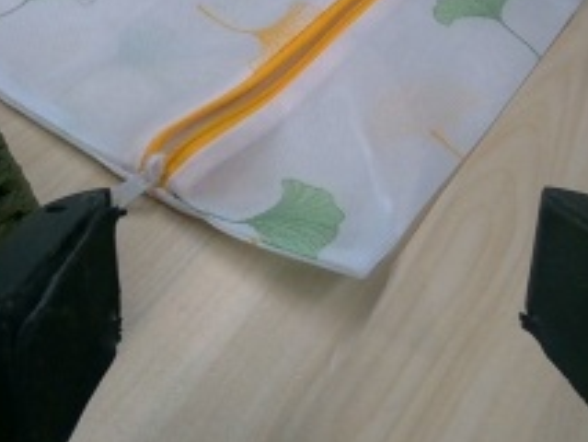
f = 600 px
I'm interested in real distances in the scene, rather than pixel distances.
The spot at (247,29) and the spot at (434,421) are 18 centimetres apart.
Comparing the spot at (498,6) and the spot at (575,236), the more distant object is the spot at (498,6).
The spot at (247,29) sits 27 centimetres from the camera.
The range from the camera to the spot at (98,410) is 18 centimetres.
